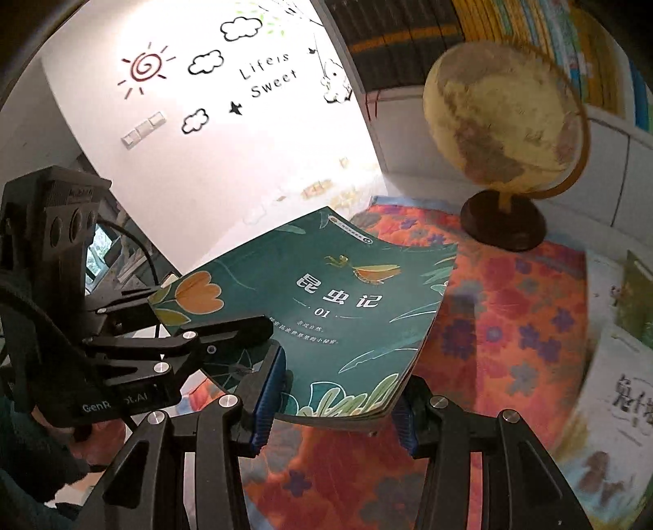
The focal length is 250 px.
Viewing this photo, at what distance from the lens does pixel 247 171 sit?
52.90 inches

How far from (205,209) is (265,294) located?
4.431 ft

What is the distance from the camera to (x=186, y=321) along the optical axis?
12.7 cm

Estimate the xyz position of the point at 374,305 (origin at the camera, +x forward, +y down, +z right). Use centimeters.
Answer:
(16.1, 1.1, 2.9)

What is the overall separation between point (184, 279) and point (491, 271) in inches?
11.58

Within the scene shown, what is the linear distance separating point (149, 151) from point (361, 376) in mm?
1442

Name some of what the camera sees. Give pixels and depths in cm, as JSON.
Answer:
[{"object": "red floral cloth", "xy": [510, 326], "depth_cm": 20.0}]

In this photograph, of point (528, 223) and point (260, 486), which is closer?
point (260, 486)

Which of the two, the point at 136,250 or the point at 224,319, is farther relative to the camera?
the point at 136,250

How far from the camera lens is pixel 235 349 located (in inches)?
5.00

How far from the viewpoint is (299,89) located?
1326 millimetres

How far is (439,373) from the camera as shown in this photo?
0.674ft

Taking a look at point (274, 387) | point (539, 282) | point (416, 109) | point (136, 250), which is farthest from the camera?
point (136, 250)

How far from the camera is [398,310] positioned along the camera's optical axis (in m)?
0.14

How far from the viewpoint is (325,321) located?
0.16 meters

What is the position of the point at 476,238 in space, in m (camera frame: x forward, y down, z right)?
(0.290, -0.067, 0.195)

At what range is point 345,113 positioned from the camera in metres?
1.67

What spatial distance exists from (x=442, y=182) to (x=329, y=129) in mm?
1591
